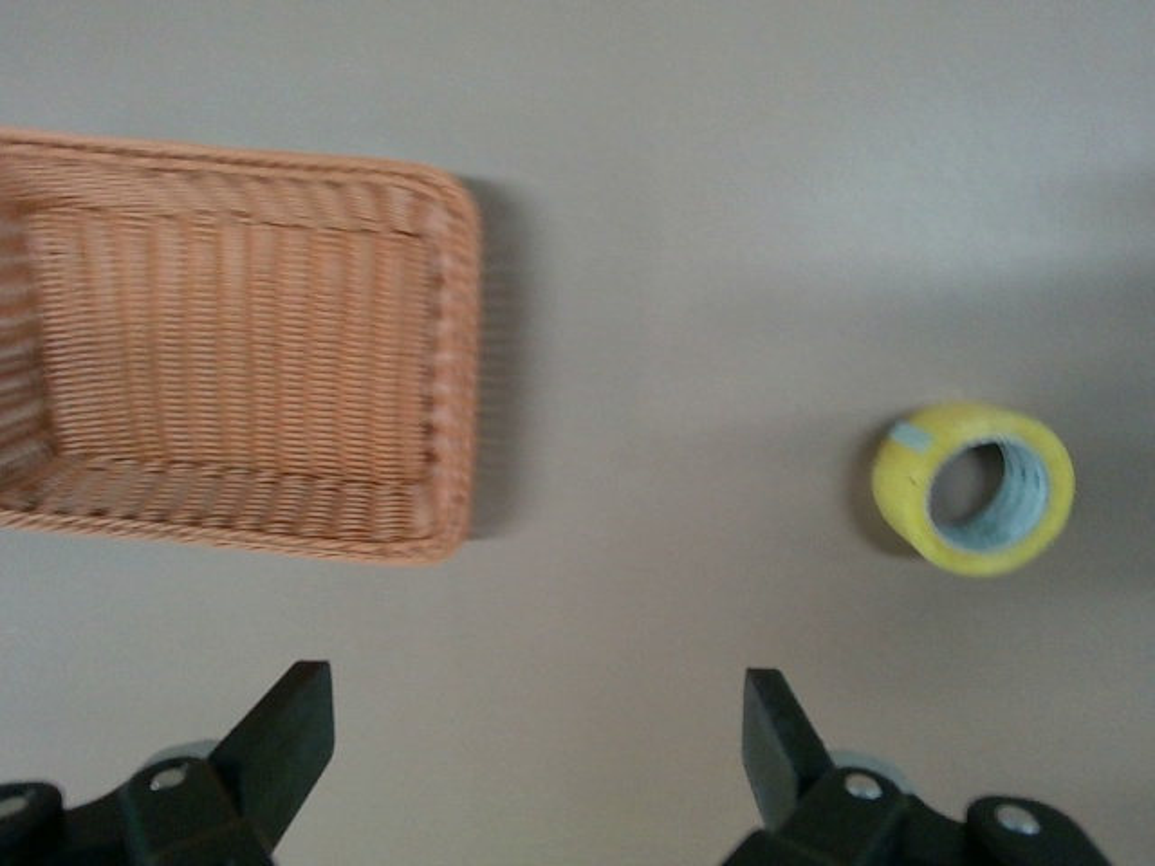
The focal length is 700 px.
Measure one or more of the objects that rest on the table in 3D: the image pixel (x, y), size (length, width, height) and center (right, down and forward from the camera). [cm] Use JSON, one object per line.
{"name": "yellow tape roll", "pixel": [1033, 504], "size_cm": [11.9, 10.7, 5.3], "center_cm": [26.0, 3.4, 46.3]}

